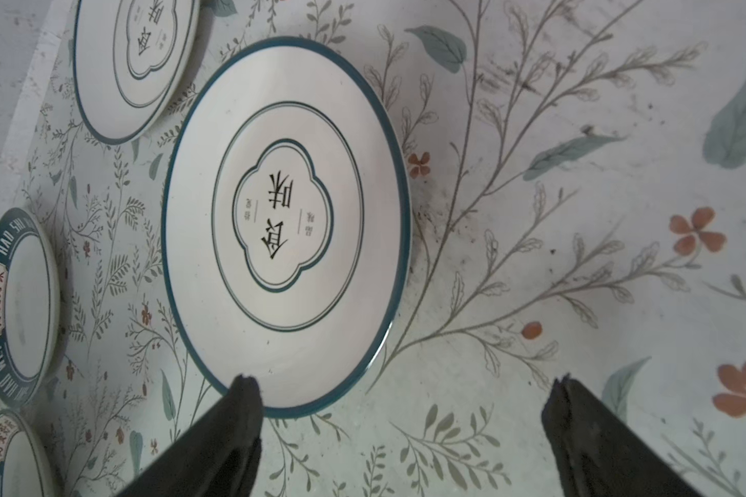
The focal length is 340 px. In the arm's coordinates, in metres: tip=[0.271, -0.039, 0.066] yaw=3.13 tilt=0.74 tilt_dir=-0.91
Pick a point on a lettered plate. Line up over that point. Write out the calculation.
Lettered plate: at (286, 223)
Spot straight below the gripper: (473, 343)
Offset right in the picture ≈ -0.104 m
Offset up in the picture ≈ 0.049 m
Picture right, in the arm's axes = (cos(yaw), sin(yaw)) = (cos(3.13), sin(3.13)) = (-1.000, 0.012)
Picture up, in the arm's axes = (-sin(yaw), cos(yaw)) = (-0.012, -1.000)
Move = offset right * picture right + offset up * picture up = -0.104 * (-1.000, 0.012) + 0.049 * (-0.012, -1.000) = (0.103, -0.050) m
New position = tip + move = (0.271, -0.039) + (0.103, -0.050) = (0.374, -0.089) m
Distance to move = sqrt(0.103^2 + (-0.050)^2) = 0.114 m
Lined up to begin with (within 0.02 m)? 0.114 >= 0.02, so no
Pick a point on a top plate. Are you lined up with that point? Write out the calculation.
Top plate: at (135, 14)
Spot straight below the gripper: (473, 343)
Offset right in the picture ≈ -0.269 m
Offset up in the picture ≈ 0.209 m
Picture right, in the arm's axes = (cos(yaw), sin(yaw)) = (cos(3.13), sin(3.13)) = (-1.000, 0.012)
Picture up, in the arm's axes = (-sin(yaw), cos(yaw)) = (-0.012, -1.000)
Move = offset right * picture right + offset up * picture up = -0.269 * (-1.000, 0.012) + 0.209 * (-0.012, -1.000) = (0.266, -0.212) m
New position = tip + move = (0.271, -0.039) + (0.266, -0.212) = (0.537, -0.251) m
Distance to move = sqrt(0.266^2 + (-0.212)^2) = 0.340 m
Lined up (within 0.02 m)? 0.340 >= 0.02, so no
